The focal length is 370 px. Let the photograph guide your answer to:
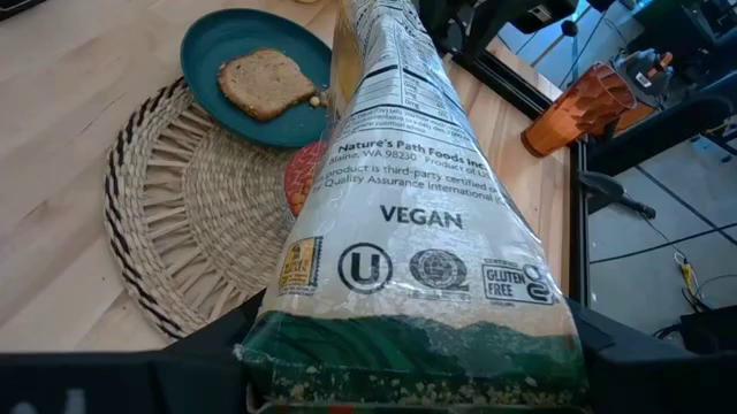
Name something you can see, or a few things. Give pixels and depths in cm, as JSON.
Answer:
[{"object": "dark-edged straw placemat", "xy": [185, 207], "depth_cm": 34.1}]

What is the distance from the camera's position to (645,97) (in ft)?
7.87

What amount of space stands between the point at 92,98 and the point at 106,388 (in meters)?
0.41

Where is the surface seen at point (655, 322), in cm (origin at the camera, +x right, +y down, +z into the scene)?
(162.2, 62.9, 206.8)

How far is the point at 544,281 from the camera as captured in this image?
70 millimetres

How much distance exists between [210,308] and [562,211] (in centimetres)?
56.5

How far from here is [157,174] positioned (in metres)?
0.34

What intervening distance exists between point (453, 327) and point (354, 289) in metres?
0.02

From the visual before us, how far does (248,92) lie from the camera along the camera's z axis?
41.1 cm

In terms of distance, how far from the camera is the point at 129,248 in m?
0.30

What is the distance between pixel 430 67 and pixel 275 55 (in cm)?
38.9

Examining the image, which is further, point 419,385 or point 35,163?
point 35,163

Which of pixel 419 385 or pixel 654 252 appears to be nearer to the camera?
pixel 419 385

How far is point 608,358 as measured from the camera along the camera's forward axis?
5.7cm

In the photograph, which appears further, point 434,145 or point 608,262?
point 608,262

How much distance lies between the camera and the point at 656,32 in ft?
11.26

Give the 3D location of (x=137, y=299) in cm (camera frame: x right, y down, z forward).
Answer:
(-17.9, 7.0, 29.0)

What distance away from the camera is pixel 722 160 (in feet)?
12.30
